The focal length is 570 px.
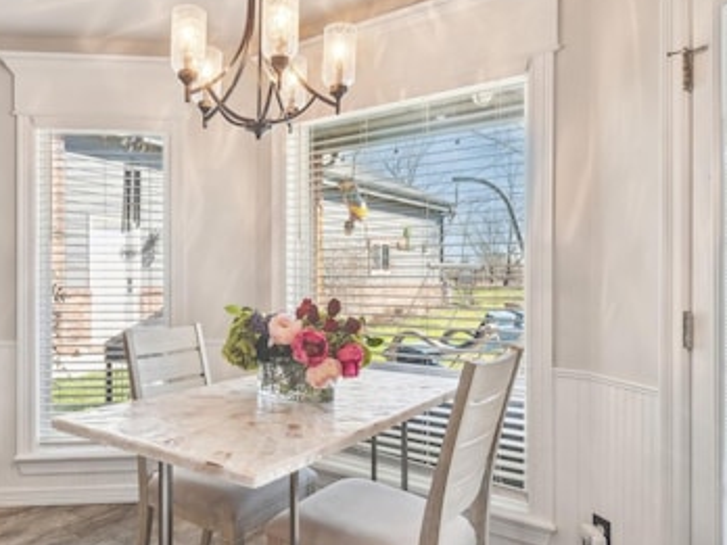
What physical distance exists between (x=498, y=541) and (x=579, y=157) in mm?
1551

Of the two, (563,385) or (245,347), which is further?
(563,385)

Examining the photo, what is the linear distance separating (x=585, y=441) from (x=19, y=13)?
10.0ft

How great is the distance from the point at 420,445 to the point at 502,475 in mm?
371

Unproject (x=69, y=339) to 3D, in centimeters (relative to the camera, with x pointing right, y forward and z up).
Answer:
(-157, 282, -36)

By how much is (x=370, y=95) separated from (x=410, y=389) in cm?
141

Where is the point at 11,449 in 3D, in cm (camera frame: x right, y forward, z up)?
(-183, 268, -93)

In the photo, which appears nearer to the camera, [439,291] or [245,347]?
[245,347]

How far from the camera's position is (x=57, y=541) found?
234cm

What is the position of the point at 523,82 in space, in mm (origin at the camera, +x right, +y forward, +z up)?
(605, 2456, 756)

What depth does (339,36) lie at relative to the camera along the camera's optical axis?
5.49 feet

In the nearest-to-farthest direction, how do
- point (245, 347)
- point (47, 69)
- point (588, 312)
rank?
point (245, 347) → point (588, 312) → point (47, 69)

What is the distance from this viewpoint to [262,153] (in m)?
3.10

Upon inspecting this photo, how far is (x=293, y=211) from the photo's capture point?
3025 mm

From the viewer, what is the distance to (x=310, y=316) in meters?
1.81

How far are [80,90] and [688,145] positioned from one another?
104 inches

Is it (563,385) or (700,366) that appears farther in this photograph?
(563,385)

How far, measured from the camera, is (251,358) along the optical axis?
1.80m

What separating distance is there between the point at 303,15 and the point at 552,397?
6.81 ft

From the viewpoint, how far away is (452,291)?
262 cm

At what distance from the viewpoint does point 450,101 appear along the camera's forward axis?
8.63 feet

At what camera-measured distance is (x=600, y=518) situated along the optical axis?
2191 millimetres

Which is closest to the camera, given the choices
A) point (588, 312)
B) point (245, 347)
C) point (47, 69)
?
point (245, 347)
